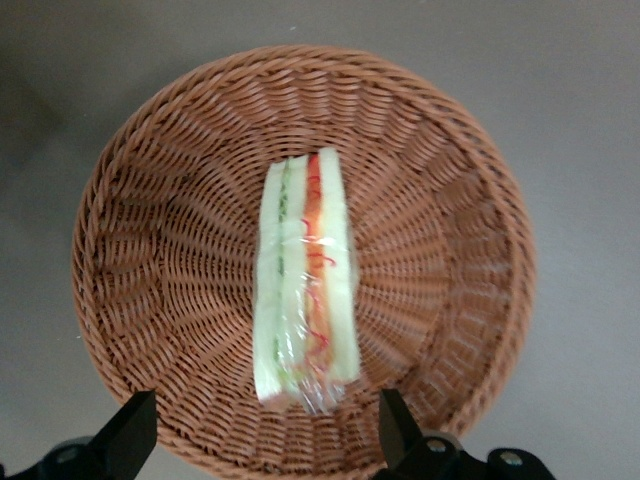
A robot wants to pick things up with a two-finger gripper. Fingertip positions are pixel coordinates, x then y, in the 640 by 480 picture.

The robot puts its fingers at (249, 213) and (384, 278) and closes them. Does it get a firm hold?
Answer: No

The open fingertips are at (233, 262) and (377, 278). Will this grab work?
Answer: Yes

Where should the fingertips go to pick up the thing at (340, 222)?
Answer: [[239, 281], [373, 297]]

